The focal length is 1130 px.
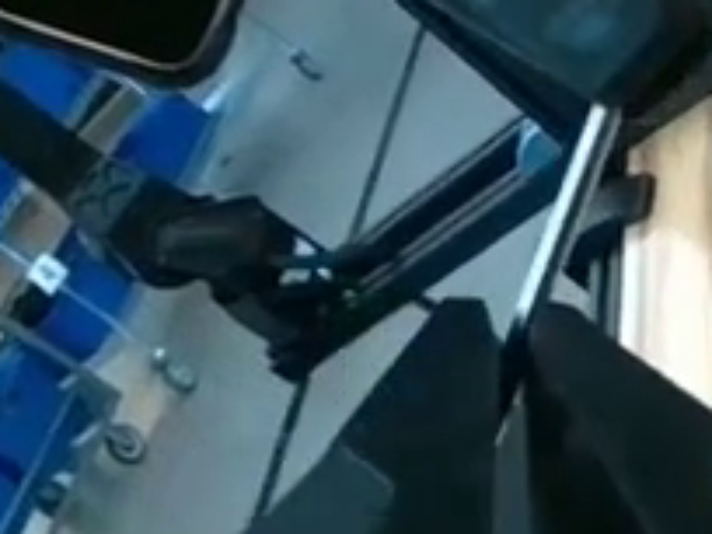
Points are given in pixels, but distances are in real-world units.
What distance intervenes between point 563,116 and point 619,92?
18.40 inches

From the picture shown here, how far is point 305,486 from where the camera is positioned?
69 millimetres

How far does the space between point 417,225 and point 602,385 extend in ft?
1.907

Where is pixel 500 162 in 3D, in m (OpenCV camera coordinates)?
(0.082, -0.060, 0.625)

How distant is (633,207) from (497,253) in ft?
0.370

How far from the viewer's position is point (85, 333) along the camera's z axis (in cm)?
344.6

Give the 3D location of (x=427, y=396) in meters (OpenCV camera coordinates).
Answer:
(0.005, 0.009, 0.081)

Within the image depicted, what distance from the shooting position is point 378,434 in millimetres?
76

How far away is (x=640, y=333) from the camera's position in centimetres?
45.8

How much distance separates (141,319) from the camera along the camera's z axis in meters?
3.533

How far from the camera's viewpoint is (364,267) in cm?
67.7

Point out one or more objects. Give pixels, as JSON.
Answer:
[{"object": "shaft", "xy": [567, 225]}]

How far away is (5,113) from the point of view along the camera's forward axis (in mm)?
641

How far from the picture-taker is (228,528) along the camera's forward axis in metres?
2.470
